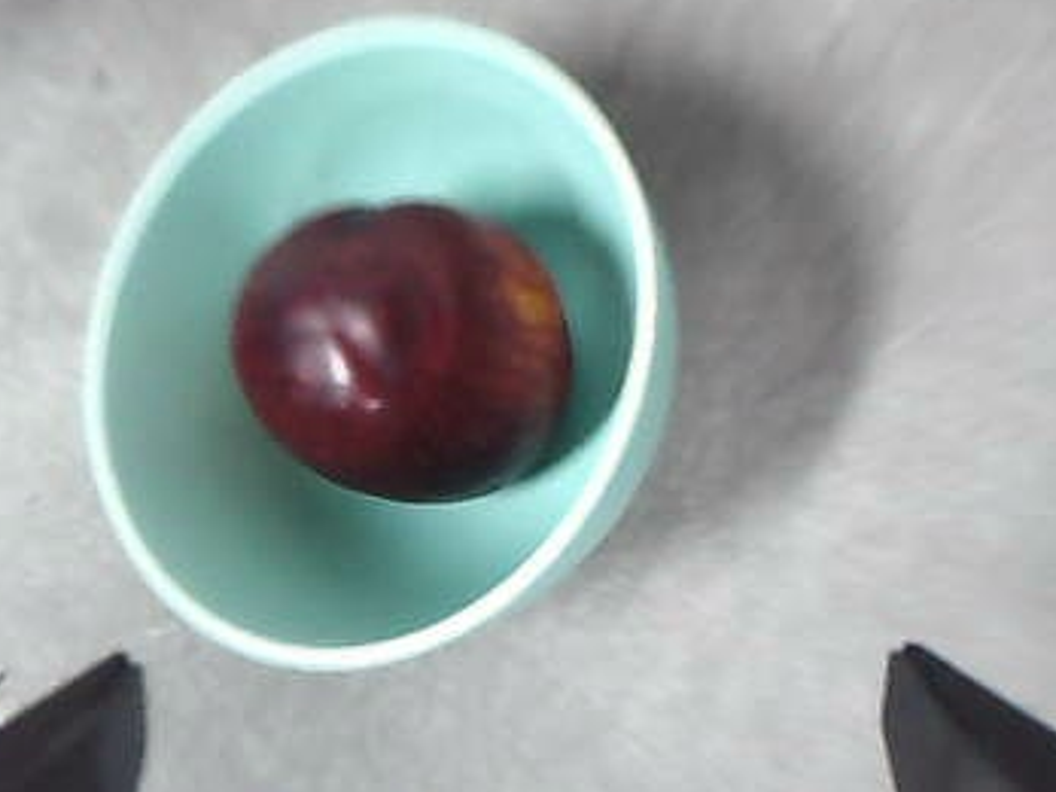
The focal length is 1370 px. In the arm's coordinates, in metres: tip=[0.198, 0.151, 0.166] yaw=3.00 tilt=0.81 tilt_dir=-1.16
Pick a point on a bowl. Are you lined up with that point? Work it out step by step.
Bowl: pixel (199, 491)
Going straight down, the gripper lands at: (901, 744)
Gap right in the image: about -0.125 m
Gap up in the image: about 0.048 m
Image right, in the arm's axes = (cos(yaw), sin(yaw)) = (cos(3.00), sin(3.00)) = (-0.990, 0.141)
Image up, in the arm's axes = (-sin(yaw), cos(yaw)) = (-0.141, -0.990)
Move = gap right * image right + gap up * image up = -0.125 * (-0.990, 0.141) + 0.048 * (-0.141, -0.990) = (0.117, -0.065) m
Goal = tip + move = (0.198, 0.151) + (0.117, -0.065) = (0.315, 0.086) m
Distance to move = sqrt(0.117^2 + (-0.065)^2) = 0.134 m
Lined up (within 0.02 m)? 0.134 >= 0.02, so no
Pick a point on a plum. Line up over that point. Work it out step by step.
Plum: pixel (400, 348)
Going straight down, the gripper lands at: (901, 744)
Gap right in the image: about -0.068 m
Gap up in the image: about 0.065 m
Image right, in the arm's axes = (cos(yaw), sin(yaw)) = (cos(3.00), sin(3.00)) = (-0.990, 0.141)
Image up, in the arm's axes = (-sin(yaw), cos(yaw)) = (-0.141, -0.990)
Move = gap right * image right + gap up * image up = -0.068 * (-0.990, 0.141) + 0.065 * (-0.141, -0.990) = (0.058, -0.074) m
Goal = tip + move = (0.198, 0.151) + (0.058, -0.074) = (0.256, 0.077) m
Distance to move = sqrt(0.058^2 + (-0.074)^2) = 0.094 m
Lined up already (within 0.02 m)? 0.094 >= 0.02, so no
